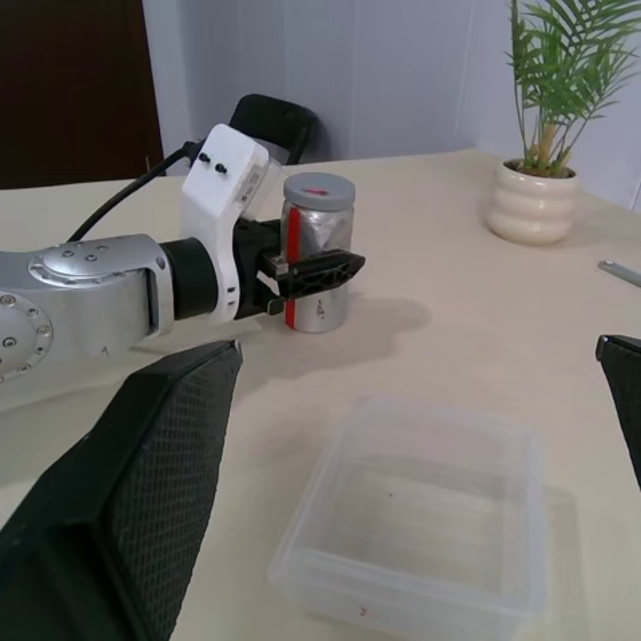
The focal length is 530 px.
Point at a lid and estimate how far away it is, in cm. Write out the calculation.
Location: (326, 192)
Edge pixels: (285, 191), (354, 191)
Span in the image = 354 − 285 = 69 px
Actual span ≈ 4.6 cm
Distance from the camera = focal length × actual span / span in the image = 530 × 4.6 / 69 = 35.3 cm
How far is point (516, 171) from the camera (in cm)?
59.2
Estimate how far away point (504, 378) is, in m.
0.354
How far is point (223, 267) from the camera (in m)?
0.281
